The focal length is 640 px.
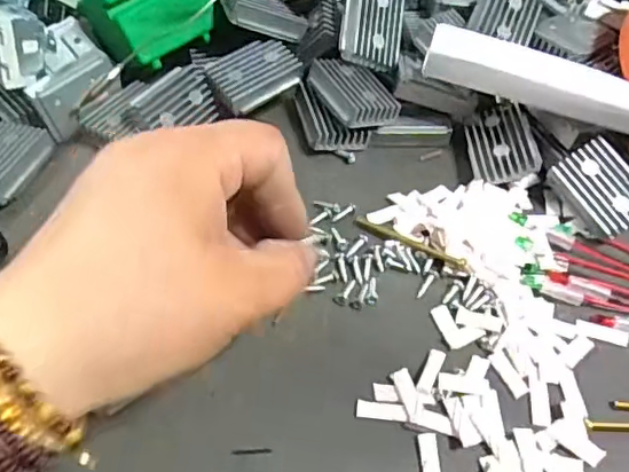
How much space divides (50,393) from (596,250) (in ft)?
0.824

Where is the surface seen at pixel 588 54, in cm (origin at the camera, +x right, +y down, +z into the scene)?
(14.5, -9.6, 33.8)

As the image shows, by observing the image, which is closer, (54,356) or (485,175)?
(54,356)

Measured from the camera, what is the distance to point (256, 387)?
0.260 metres

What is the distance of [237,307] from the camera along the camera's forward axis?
19.7 cm

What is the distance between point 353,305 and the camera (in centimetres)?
28.6

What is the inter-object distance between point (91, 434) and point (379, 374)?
11.6 cm

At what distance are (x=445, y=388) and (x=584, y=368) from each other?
2.47 inches

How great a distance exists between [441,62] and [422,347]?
0.135m

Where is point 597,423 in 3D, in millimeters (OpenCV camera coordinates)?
(113, 75, 254)

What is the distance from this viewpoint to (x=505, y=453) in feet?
0.801

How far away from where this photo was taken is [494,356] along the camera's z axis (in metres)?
0.272

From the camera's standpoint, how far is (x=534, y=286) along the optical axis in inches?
11.47

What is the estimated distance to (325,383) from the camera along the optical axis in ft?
0.866

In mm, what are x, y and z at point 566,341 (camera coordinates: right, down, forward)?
(110, 46, 278)

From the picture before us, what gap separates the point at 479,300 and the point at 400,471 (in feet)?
0.285

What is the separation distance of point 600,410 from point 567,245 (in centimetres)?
8.2

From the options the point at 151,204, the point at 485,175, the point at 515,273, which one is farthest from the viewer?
the point at 485,175

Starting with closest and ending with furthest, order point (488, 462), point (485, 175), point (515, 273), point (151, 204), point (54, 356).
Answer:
1. point (54, 356)
2. point (151, 204)
3. point (488, 462)
4. point (515, 273)
5. point (485, 175)

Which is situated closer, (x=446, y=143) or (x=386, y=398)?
(x=386, y=398)

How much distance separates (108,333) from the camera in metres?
0.171

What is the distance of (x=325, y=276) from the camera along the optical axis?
29.4 centimetres
